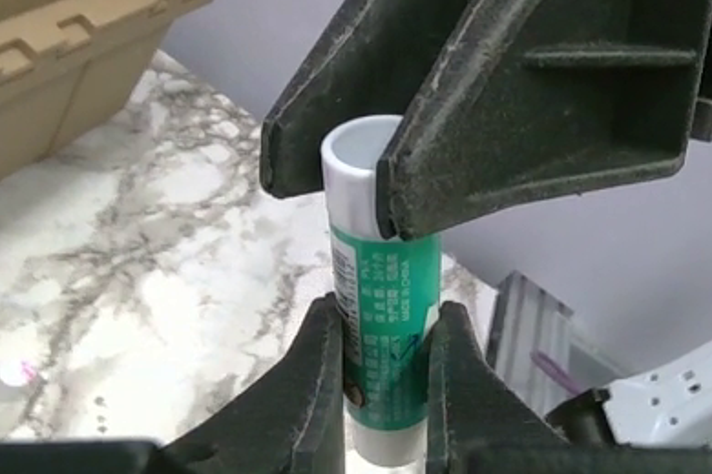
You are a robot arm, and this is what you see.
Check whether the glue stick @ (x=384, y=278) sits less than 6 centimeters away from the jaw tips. Yes
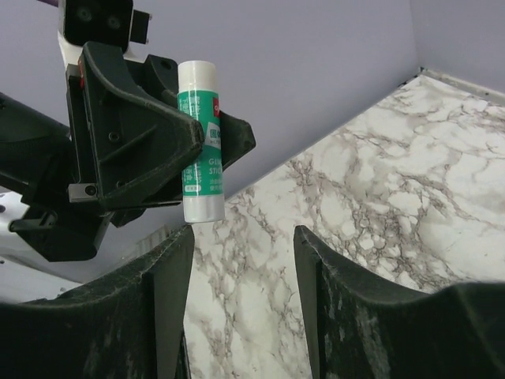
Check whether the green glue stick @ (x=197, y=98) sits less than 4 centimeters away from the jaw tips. No
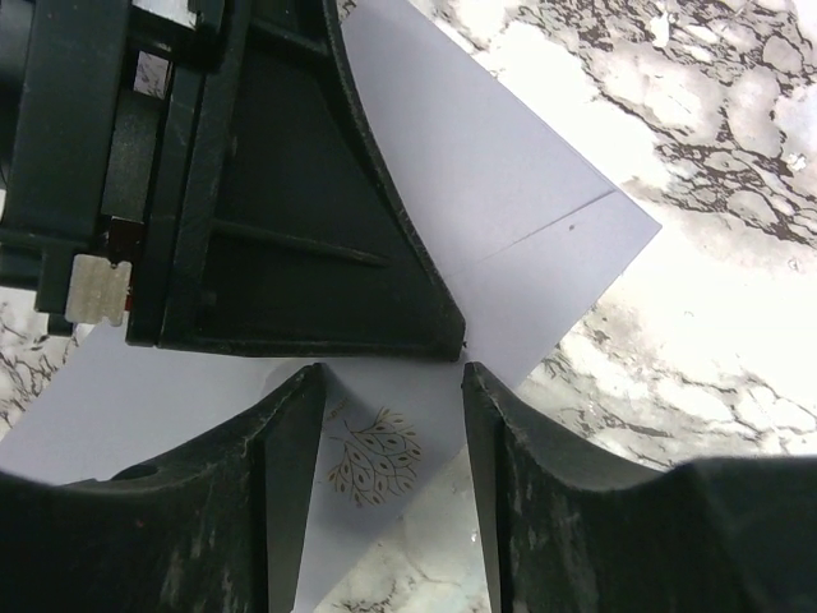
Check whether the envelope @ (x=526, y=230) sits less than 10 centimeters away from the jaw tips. Yes
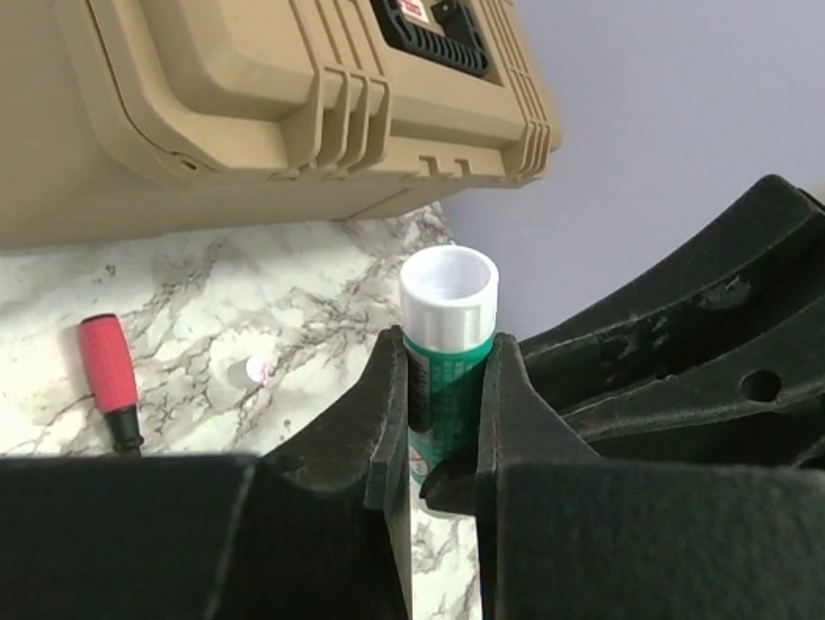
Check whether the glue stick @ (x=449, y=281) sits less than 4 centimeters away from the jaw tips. Yes
